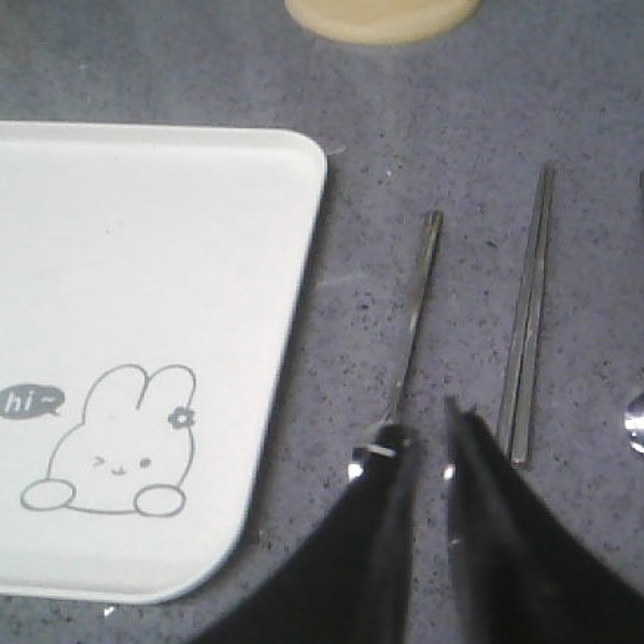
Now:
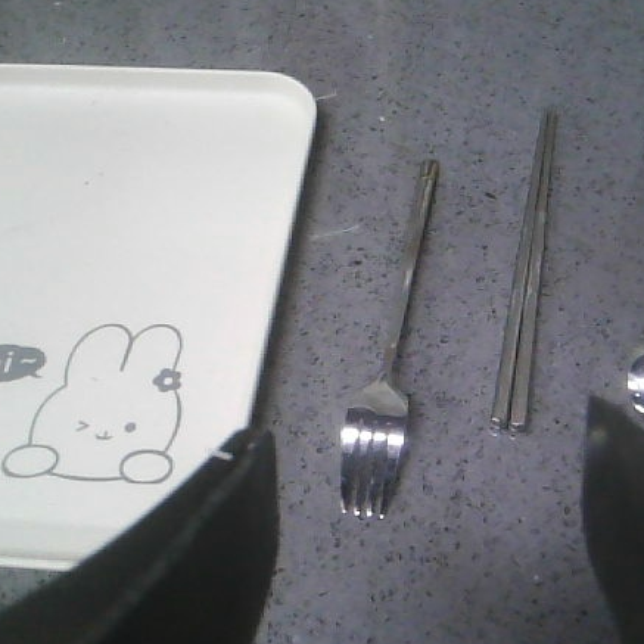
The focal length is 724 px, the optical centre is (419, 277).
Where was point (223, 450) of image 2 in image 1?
on the gripper
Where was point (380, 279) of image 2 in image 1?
[386, 322]
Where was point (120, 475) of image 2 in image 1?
[133, 508]
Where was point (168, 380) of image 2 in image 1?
[182, 418]
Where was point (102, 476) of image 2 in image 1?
[117, 510]
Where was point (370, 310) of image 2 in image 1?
[376, 352]
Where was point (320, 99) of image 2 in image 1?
[330, 155]
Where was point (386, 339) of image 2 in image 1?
[392, 379]
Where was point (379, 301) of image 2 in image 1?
[385, 343]
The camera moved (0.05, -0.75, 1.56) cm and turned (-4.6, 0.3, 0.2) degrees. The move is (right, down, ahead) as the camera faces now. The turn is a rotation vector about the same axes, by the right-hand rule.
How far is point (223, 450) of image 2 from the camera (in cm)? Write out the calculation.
In image 1: it moves with the camera, so can't triangulate
Depth by eye ≈ 10.4 cm
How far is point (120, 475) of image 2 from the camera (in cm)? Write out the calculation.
In image 1: (133, 508)
Lens distortion: small
Without the rotation = (133, 508) rotated by (4.6, -0.3, -0.2) degrees = (136, 447)
Shift in y = 447 - 475 = -28 px
Pixels from centre = 447 - 277 = 170 px
Depth = (focal length × move down - pixels from centre × move ahead) / shift = (724 × (-0.75) - 170 × 1.56) / (-28) = (-543 - 265.2) / (-28) = -808.2 / (-28) = 28.9 cm
